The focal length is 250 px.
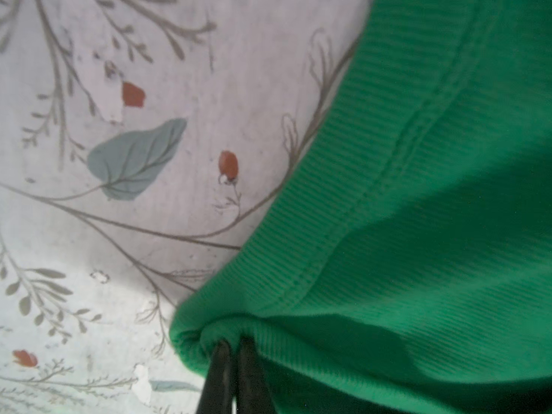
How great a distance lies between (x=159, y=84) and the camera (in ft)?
0.193

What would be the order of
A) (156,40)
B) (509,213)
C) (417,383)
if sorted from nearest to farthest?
(156,40) < (509,213) < (417,383)

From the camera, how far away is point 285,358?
93 mm

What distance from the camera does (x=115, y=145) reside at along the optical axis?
6.4 centimetres

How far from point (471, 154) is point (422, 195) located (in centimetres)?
1.3

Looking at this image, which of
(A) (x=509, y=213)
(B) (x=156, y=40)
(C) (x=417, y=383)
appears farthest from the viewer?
(C) (x=417, y=383)

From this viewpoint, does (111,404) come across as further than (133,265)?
Yes

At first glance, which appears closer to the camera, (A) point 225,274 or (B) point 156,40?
(B) point 156,40

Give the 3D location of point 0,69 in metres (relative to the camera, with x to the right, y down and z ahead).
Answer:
(-0.069, -0.032, 0.054)

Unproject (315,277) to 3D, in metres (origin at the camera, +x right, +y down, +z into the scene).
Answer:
(0.011, 0.021, 0.081)

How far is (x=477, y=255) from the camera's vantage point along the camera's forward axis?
78 millimetres

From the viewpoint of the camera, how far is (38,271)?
0.260 feet

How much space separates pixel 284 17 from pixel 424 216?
61 mm

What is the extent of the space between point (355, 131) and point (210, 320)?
2.95 inches

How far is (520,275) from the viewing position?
0.261 ft

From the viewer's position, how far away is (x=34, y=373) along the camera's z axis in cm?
10.3

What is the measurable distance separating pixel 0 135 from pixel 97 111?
3.0 centimetres

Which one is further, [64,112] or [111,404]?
[111,404]

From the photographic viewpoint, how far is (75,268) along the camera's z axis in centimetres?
7.9

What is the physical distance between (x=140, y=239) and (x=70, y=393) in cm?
10.1

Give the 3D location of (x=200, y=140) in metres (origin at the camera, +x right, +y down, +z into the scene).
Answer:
(-0.021, -0.016, 0.065)

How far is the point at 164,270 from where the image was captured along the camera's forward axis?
82 millimetres

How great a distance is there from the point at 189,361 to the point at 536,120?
0.126 meters
